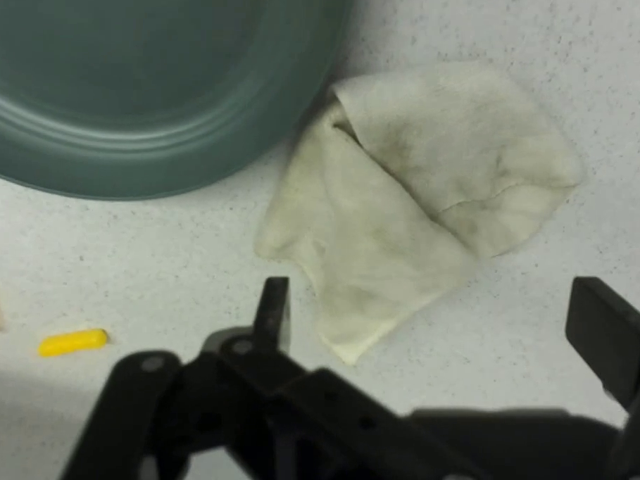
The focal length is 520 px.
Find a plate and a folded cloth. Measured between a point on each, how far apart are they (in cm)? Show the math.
Plate: at (106, 79), depth ~ 27.5 cm
Folded cloth: at (395, 185), depth ~ 28.7 cm
Gap in the image plane ~ 16.5 cm
Depth gap = 28.7 - 27.5 = 1.2 cm
Distance = sqrt(gap in the image plane**2 + depth gap**2) = sqrt(16.5**2 + 1.2**2) = 16.5 cm
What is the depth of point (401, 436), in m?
0.081
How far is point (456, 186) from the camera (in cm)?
31.7
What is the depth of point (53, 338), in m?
0.403
